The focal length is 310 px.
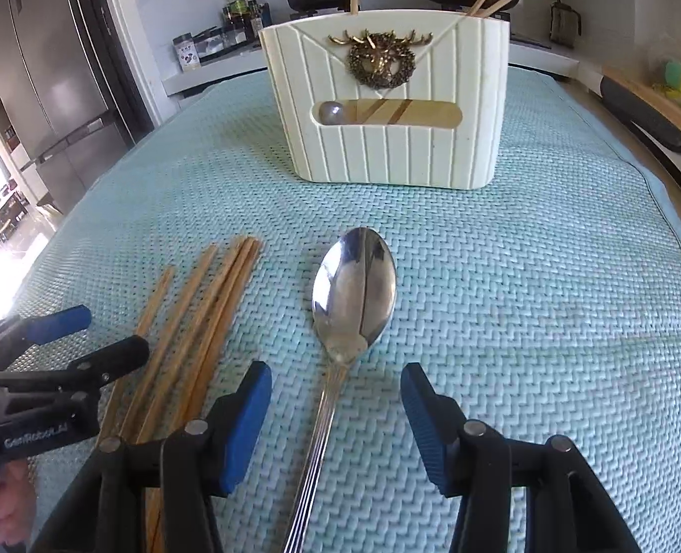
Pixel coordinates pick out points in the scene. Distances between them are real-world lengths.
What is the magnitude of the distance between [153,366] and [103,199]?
0.301 metres

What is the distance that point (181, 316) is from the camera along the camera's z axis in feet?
0.534

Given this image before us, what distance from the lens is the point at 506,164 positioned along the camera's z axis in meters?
0.223

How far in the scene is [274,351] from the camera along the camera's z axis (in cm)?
14.1

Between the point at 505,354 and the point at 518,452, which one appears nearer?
the point at 518,452

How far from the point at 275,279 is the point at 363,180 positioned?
0.099 m

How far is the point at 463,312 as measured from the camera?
143 millimetres

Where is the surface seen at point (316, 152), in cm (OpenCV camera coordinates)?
(-1.7, -8.8, 20.6)

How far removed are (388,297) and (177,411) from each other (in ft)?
0.379

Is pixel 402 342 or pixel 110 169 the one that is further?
pixel 110 169

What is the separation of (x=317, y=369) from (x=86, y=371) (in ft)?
0.367

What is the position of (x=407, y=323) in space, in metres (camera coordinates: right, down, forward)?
(0.032, 0.022, 0.144)

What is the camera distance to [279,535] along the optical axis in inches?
3.43

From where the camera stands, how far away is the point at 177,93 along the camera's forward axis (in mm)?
642

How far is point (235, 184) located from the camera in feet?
0.825

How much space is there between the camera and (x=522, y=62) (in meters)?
0.437

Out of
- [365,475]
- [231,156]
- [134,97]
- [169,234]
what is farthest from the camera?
[134,97]

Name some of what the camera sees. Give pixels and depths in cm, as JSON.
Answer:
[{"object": "holder", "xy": [385, 101], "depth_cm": 16.5}, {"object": "spoon", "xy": [354, 291], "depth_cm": 13.8}, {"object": "chopsticks", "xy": [217, 334], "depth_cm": 14.9}]
